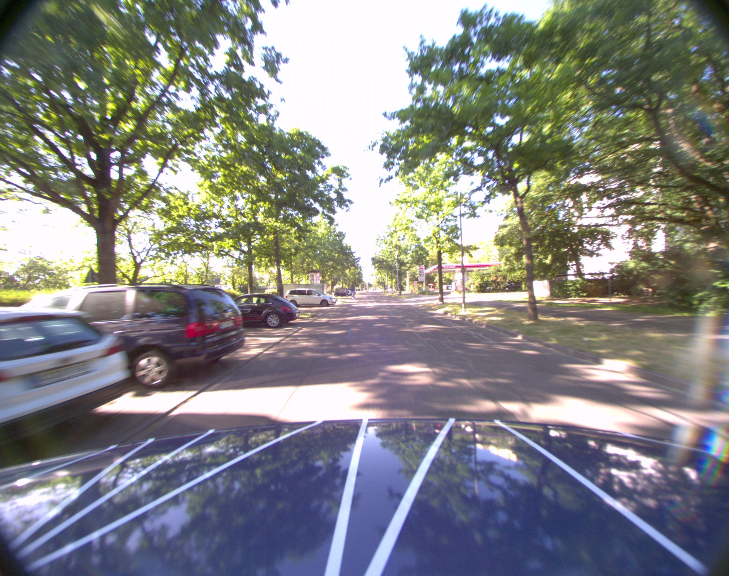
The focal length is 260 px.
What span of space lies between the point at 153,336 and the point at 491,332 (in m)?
9.66

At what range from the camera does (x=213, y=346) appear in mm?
4668

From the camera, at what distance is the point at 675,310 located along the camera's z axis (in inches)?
468

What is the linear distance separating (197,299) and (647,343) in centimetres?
1010

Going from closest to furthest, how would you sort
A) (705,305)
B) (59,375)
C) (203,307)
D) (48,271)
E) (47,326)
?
(59,375) < (47,326) < (203,307) < (705,305) < (48,271)

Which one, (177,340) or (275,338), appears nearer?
(177,340)

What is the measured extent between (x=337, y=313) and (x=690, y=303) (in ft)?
58.6

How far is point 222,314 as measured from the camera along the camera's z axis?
507cm

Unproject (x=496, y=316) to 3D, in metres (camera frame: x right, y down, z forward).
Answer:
(6.06, 1.20, 11.89)

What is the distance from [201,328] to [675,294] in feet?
58.6

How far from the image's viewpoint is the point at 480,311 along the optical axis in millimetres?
14477

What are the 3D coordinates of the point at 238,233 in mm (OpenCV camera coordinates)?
(-5689, -2571, 11456)

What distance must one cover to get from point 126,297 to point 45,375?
225 centimetres

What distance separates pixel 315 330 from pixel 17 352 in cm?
834

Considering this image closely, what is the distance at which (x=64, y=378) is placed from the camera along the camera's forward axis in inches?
103

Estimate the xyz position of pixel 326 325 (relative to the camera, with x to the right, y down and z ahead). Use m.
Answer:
(-1.83, 1.62, 12.02)

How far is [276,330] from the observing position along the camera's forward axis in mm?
10961

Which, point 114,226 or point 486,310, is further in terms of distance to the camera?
point 486,310

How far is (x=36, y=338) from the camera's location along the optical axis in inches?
103

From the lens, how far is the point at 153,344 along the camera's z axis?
162 inches

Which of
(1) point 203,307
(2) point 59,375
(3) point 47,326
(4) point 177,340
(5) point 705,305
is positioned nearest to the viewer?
(2) point 59,375

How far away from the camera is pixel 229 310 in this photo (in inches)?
215

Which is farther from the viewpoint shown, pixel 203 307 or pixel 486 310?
pixel 486 310
